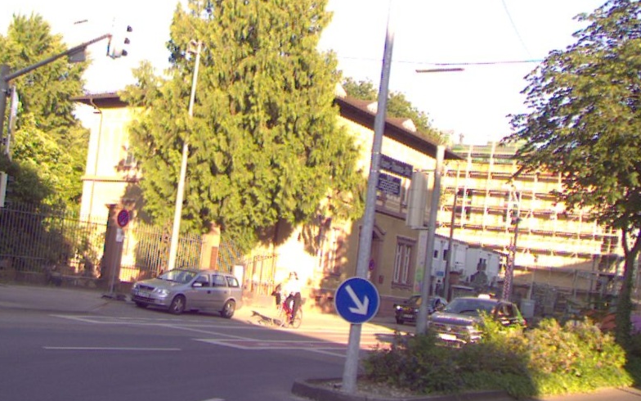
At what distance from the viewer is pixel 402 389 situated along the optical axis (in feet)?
38.3

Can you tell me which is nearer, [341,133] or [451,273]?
[341,133]

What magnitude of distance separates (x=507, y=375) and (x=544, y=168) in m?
10.8

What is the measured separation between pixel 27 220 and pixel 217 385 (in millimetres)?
19861

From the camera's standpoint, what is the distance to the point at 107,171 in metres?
45.9

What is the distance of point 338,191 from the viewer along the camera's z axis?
115ft

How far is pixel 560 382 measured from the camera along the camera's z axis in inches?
597

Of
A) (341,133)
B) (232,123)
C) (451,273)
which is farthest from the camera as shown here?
(451,273)

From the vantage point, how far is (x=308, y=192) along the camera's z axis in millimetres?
34045

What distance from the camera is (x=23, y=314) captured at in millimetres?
18676

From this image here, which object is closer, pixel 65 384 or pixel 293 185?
pixel 65 384

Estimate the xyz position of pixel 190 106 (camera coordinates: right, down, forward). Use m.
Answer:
(-5.52, -3.77, 33.72)

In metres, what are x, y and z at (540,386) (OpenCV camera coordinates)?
(3.70, 3.07, 14.22)

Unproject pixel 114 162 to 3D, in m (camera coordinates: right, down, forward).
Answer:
(-11.97, -2.14, 45.74)

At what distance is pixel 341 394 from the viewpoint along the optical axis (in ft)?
32.5

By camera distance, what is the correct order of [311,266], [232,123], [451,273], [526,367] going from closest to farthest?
[526,367]
[232,123]
[311,266]
[451,273]

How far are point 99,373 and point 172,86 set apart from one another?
2468 cm

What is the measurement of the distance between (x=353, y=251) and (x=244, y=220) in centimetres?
1053

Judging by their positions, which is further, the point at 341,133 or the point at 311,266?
the point at 311,266

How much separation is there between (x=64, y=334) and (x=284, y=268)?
24.5 m

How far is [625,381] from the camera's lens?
18.4 m

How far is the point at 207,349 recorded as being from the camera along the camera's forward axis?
14.8m

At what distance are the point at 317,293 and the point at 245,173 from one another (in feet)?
31.5
